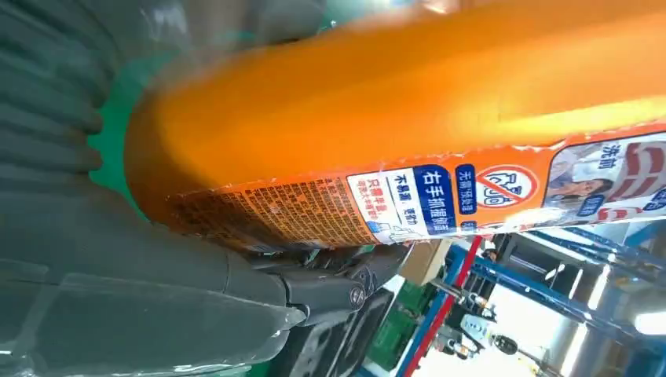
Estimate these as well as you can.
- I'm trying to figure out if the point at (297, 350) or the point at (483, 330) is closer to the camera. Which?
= point at (297, 350)
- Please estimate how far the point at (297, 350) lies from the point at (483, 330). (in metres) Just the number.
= 3.70
